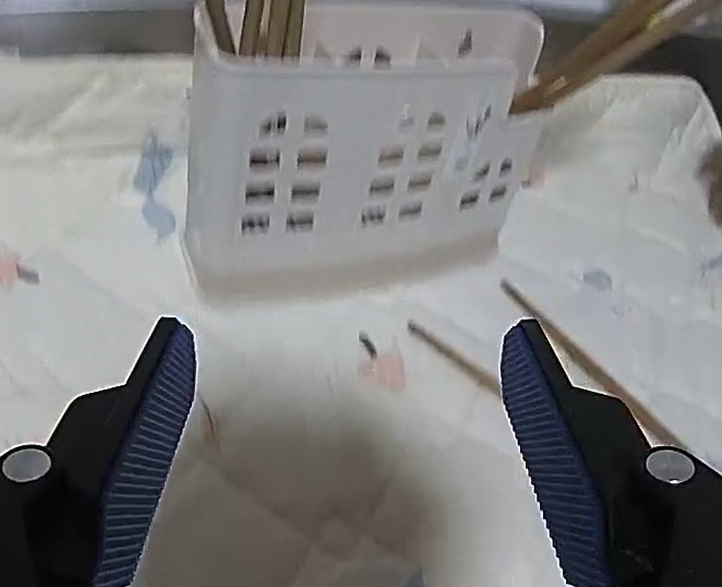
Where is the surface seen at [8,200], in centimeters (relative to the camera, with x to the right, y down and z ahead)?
(-20.9, -4.8, 35.7)

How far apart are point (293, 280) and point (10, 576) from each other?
297 millimetres

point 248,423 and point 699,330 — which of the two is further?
point 699,330

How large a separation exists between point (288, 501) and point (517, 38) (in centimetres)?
27.9

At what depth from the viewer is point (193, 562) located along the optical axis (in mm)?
251

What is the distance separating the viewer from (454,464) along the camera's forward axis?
1.015 feet

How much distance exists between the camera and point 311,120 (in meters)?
0.285

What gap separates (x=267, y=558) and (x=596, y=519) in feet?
0.683

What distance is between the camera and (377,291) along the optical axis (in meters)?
0.380

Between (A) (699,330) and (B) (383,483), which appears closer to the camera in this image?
(B) (383,483)

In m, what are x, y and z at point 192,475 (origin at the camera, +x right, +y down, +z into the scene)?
(-0.072, 0.081, 0.279)

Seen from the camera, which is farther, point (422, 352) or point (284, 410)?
point (422, 352)

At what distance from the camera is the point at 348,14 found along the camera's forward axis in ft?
1.049

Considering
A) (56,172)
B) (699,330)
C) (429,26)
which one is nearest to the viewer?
(429,26)

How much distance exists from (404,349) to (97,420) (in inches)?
10.63

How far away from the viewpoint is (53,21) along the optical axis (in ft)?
1.091

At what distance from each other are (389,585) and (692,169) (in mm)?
464

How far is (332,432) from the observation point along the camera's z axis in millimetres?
311

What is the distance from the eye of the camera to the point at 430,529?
0.929 feet

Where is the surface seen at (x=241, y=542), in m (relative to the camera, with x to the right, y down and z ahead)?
(-0.048, 0.104, 0.262)

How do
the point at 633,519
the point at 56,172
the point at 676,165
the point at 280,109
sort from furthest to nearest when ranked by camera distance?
the point at 676,165 → the point at 56,172 → the point at 280,109 → the point at 633,519

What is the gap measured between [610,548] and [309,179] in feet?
0.841

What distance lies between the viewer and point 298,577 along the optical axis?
257mm
